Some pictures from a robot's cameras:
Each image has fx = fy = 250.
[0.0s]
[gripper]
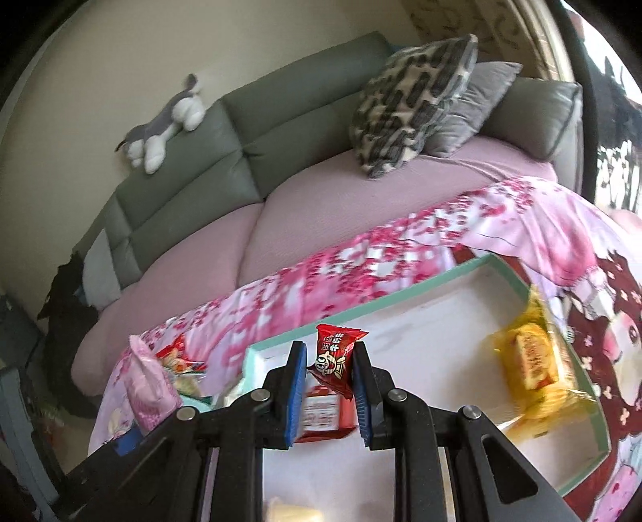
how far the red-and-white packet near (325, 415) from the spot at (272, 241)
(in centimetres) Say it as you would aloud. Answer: thirty-nine centimetres
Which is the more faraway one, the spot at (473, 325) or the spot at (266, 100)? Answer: the spot at (266, 100)
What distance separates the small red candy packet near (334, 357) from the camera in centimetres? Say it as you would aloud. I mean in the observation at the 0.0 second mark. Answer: eleven centimetres
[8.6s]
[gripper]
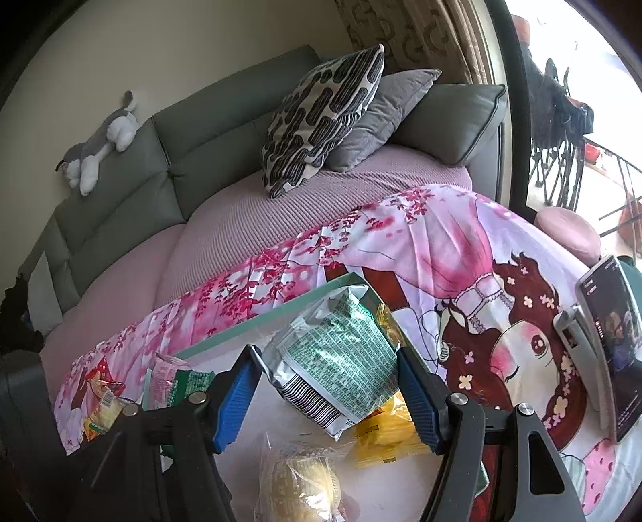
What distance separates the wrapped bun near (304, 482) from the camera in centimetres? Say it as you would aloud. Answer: eleven centimetres
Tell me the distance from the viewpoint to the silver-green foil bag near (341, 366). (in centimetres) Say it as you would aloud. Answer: ten centimetres
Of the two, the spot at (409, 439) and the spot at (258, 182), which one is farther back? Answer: the spot at (258, 182)
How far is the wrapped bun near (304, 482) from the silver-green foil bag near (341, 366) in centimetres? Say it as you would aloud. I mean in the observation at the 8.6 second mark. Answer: eight centimetres
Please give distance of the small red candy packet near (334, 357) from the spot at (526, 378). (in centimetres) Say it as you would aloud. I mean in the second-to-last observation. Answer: thirteen centimetres
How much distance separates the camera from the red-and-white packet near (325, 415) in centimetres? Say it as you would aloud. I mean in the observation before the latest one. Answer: seventeen centimetres
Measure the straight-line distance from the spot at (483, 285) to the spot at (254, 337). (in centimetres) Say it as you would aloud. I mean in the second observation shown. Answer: twenty-five centimetres
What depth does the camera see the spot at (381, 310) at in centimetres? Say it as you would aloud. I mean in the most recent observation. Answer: eighteen centimetres
